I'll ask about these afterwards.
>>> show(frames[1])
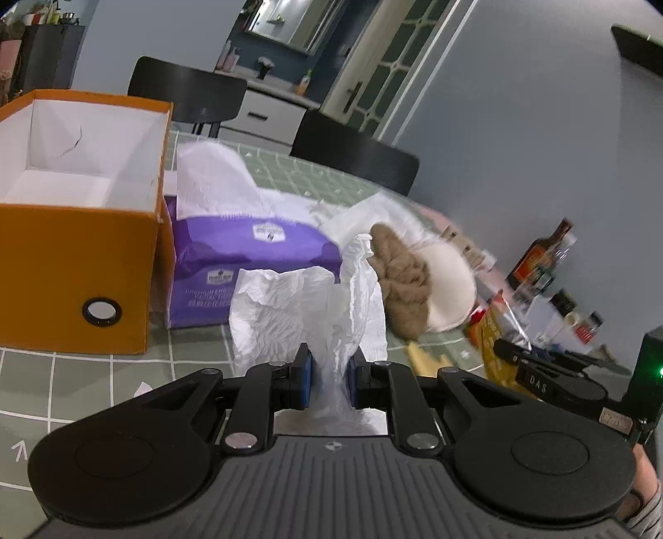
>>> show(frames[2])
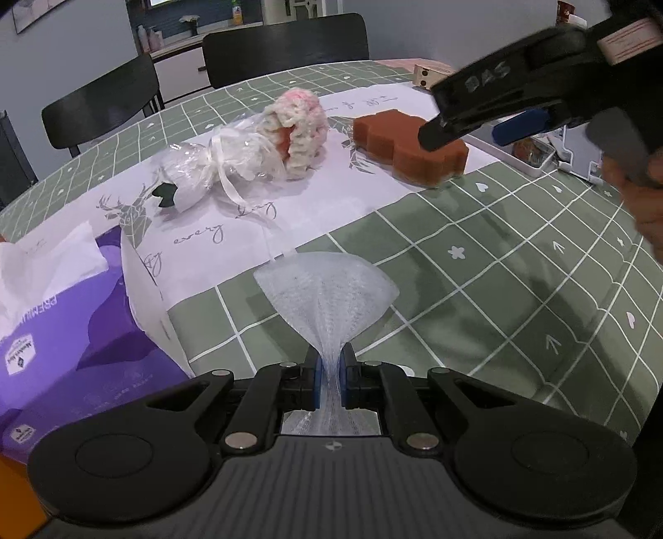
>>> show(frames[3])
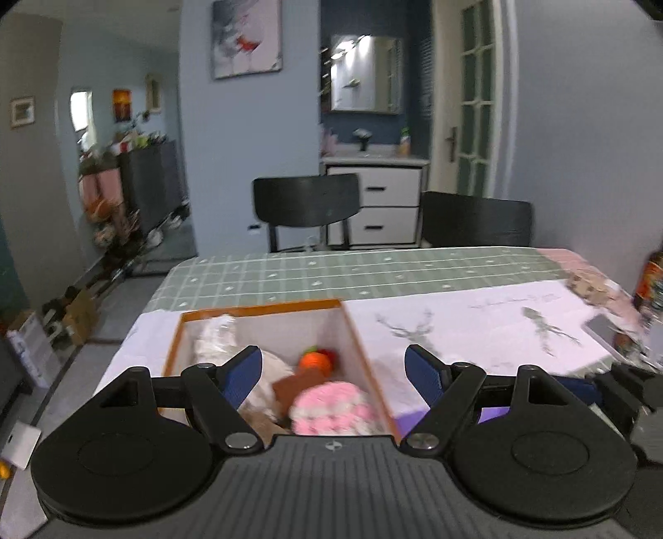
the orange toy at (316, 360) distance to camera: 40.6 centimeters
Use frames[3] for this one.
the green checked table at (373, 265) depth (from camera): 73.8 centimeters
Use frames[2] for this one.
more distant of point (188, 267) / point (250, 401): point (188, 267)
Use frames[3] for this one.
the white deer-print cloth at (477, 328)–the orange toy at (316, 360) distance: 31.0 centimeters
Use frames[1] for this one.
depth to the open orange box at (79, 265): 11.5 centimeters
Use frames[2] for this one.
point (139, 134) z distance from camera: 43.0 centimeters
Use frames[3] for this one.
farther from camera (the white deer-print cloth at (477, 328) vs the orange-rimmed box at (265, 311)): the white deer-print cloth
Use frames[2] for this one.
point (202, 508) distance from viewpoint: 3.8 centimeters
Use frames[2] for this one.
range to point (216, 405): 7.6 centimeters
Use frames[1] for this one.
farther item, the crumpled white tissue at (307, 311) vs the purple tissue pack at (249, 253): the purple tissue pack
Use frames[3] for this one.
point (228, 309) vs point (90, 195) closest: point (228, 309)
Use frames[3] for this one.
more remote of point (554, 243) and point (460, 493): point (554, 243)
